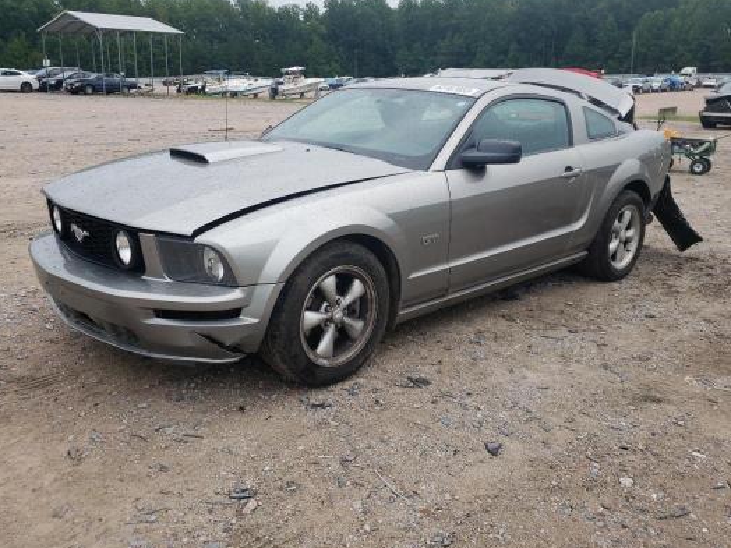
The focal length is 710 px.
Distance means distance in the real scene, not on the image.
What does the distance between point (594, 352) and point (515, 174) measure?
1186 mm

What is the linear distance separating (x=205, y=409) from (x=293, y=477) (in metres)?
0.73

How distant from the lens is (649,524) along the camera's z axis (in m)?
2.69

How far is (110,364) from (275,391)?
95 centimetres

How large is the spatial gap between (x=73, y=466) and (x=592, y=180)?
3.81 metres

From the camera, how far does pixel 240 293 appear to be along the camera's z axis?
3.18 m

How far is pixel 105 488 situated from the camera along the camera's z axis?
9.31 ft

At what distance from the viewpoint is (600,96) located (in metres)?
6.13

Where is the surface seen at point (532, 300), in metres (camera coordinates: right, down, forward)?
(1.21, 0.19, 5.16)

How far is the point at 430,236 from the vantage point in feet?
12.9

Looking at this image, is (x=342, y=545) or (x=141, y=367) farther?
(x=141, y=367)

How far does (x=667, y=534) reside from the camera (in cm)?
264

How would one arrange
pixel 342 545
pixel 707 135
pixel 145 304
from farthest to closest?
pixel 707 135
pixel 145 304
pixel 342 545

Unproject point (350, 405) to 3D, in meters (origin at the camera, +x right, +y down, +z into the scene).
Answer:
(-0.07, 0.64, 3.53)

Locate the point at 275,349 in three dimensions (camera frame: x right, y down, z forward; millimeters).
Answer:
(-425, 355, 3382)

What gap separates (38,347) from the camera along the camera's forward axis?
4.09 m

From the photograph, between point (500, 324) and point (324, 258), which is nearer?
point (324, 258)

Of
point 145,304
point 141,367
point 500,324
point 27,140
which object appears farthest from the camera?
point 27,140

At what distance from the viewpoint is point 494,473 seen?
2.99 metres

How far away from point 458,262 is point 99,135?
1431cm

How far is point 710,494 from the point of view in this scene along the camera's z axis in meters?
2.89

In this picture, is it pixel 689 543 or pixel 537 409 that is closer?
pixel 689 543

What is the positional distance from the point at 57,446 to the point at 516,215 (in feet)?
9.41
